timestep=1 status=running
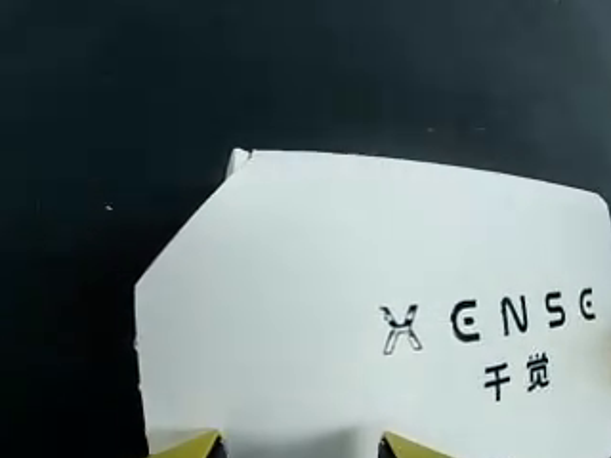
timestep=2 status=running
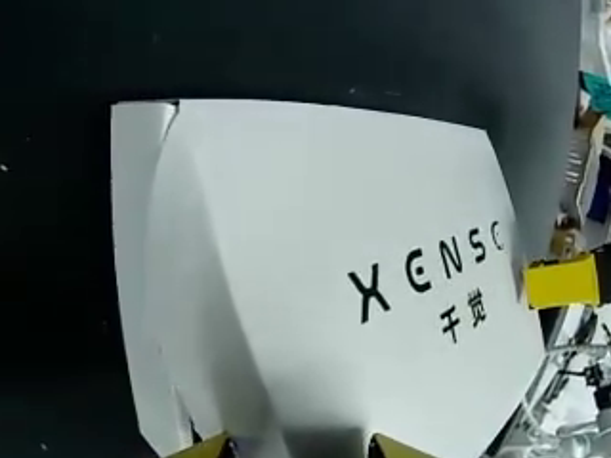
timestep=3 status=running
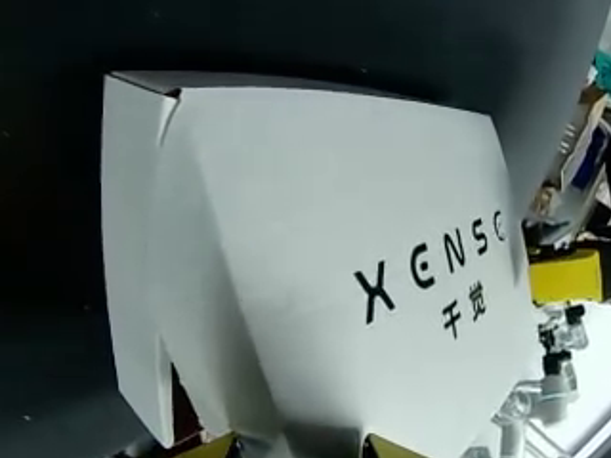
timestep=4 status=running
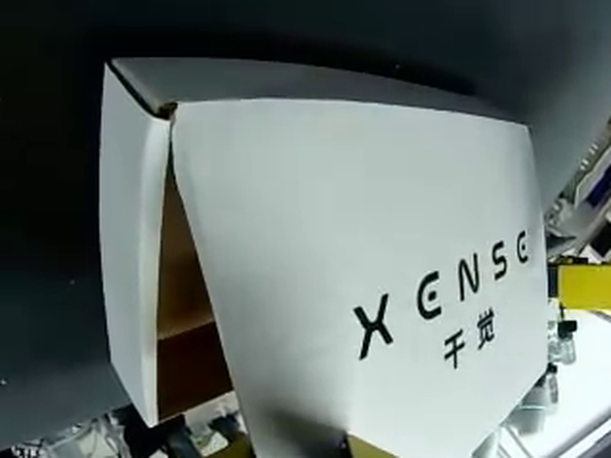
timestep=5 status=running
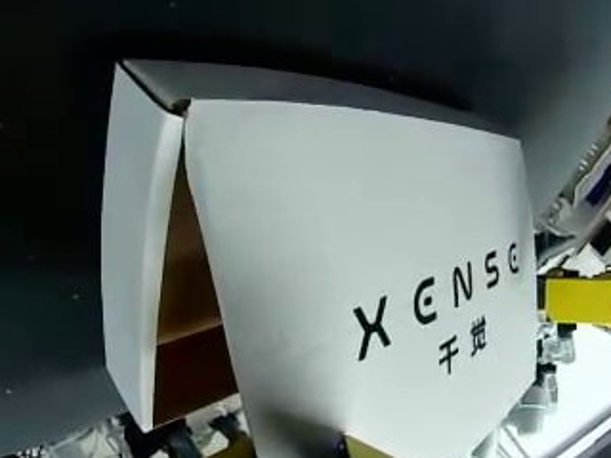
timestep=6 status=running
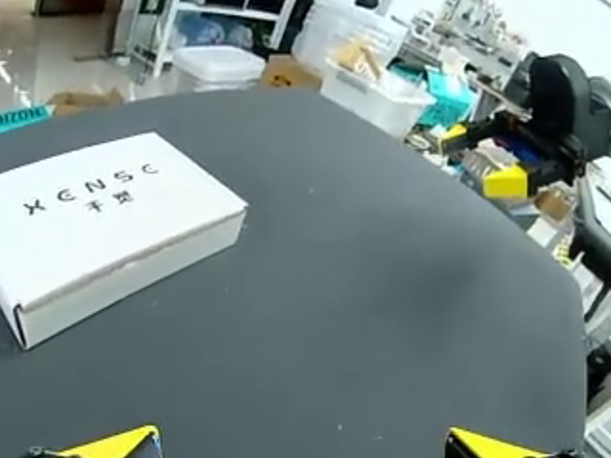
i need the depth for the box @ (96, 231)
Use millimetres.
241 millimetres
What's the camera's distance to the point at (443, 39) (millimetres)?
4425 millimetres
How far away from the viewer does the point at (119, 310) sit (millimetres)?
246 millimetres
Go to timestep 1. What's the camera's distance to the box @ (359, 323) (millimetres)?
128 millimetres
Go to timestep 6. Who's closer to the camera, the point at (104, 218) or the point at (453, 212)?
The point at (104, 218)
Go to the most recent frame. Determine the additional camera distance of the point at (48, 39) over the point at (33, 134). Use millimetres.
2672 millimetres
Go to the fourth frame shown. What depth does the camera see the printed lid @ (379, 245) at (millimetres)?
115 millimetres
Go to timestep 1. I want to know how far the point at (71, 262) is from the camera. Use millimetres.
138 millimetres
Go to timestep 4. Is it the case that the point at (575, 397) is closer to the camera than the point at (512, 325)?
Nope
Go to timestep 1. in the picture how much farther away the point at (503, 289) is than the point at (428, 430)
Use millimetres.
23 millimetres
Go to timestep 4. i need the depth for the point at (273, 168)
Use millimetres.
90 millimetres
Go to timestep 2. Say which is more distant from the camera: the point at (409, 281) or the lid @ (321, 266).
The point at (409, 281)
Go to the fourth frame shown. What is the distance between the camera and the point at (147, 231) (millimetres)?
90 millimetres
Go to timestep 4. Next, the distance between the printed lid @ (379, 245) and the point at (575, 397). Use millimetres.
5068 millimetres
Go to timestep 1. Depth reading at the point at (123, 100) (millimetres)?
159 millimetres
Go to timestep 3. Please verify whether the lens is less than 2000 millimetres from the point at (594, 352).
Nope
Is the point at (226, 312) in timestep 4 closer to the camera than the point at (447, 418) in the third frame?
Yep
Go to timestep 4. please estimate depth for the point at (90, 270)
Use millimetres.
135 millimetres
